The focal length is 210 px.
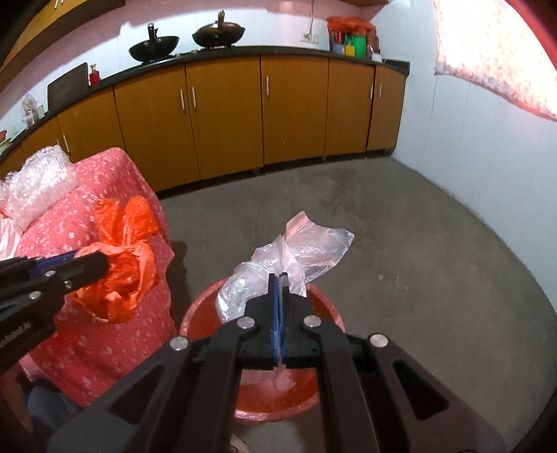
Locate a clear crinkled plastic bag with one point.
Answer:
[299,251]

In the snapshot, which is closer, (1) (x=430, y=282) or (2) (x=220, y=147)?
(1) (x=430, y=282)

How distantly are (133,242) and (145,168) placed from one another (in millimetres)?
1058

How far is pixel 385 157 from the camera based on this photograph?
1.573 m

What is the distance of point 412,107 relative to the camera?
121.2 centimetres

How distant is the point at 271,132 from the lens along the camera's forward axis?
1.131 metres

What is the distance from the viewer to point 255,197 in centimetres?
111.5

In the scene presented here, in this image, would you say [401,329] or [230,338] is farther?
[401,329]

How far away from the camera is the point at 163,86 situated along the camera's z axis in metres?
0.747

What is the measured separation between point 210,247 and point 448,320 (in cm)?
97.7

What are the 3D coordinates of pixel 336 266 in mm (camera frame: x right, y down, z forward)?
(218, 142, 756)

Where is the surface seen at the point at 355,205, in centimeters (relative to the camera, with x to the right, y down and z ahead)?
(40.4, -11.2, 104.4)

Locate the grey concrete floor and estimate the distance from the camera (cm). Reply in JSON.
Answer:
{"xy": [435, 261], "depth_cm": 73.3}

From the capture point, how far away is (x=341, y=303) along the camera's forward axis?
638 millimetres

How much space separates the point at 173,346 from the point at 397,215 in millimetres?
1134

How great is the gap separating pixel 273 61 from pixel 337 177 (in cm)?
78.6

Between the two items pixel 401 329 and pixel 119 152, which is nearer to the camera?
pixel 119 152

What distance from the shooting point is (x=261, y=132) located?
43.72 inches

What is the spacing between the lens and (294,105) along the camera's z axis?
1.064m

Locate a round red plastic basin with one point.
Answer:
[327,314]
